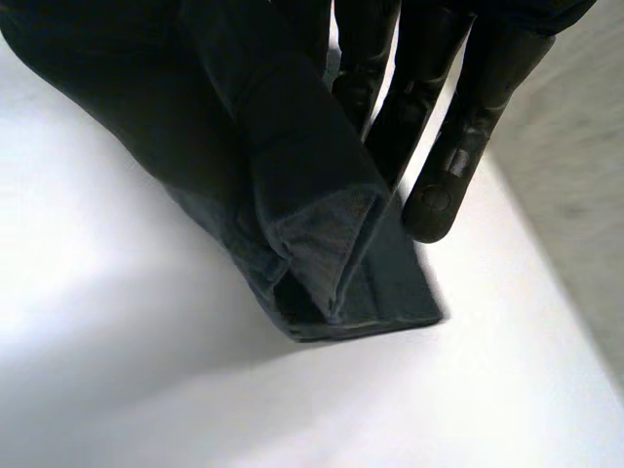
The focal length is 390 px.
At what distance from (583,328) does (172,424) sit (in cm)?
65.7

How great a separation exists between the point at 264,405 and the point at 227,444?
0.035 metres

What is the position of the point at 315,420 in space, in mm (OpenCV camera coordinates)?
(5, 144, 289)

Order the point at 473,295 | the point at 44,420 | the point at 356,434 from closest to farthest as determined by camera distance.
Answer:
the point at 44,420
the point at 356,434
the point at 473,295

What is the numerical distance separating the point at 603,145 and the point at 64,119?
2.273 feet

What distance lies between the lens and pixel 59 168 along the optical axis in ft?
0.878

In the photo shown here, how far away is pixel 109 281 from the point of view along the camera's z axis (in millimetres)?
258

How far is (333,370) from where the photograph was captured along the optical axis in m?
0.314

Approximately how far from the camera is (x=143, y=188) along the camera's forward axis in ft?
0.946

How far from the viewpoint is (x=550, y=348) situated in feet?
1.731

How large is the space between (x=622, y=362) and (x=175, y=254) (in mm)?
688

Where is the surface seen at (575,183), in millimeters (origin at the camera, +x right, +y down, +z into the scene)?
(426, -75, 607)

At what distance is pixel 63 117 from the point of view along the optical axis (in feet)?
0.917

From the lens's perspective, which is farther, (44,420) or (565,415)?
(565,415)

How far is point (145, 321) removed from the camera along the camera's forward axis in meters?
0.260

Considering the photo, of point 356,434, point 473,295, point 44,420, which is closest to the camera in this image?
point 44,420

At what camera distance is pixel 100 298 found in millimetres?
252

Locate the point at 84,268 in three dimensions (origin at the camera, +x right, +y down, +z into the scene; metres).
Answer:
(-0.149, 0.025, 0.254)

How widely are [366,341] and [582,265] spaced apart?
477 mm

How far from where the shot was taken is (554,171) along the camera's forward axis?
0.627 meters

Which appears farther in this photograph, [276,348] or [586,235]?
[586,235]

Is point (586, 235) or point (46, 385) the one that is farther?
point (586, 235)

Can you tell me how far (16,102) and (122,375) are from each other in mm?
205
